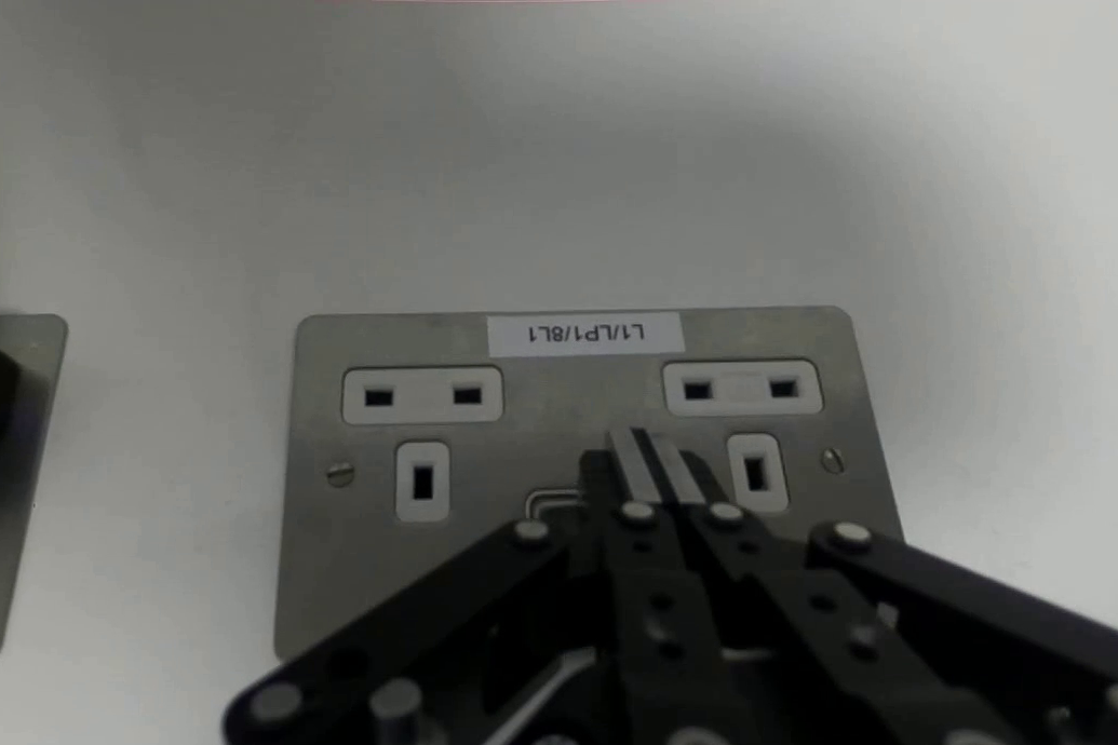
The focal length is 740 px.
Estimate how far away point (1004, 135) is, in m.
0.221
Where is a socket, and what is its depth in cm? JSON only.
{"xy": [548, 444], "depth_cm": 18.3}
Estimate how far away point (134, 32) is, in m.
0.229
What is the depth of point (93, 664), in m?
0.162
